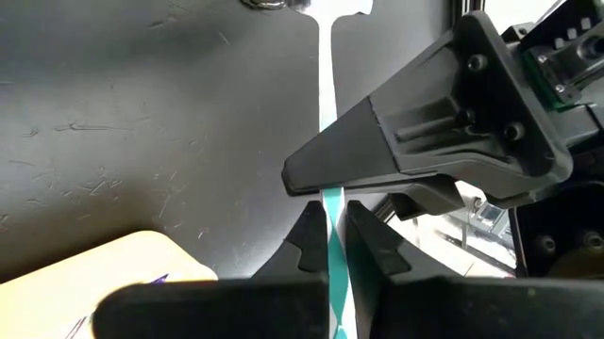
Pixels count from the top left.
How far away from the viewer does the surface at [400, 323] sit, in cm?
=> 5.3 cm
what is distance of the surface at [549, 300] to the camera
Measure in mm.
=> 35 mm
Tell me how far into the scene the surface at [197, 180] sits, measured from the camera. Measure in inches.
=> 11.5 in
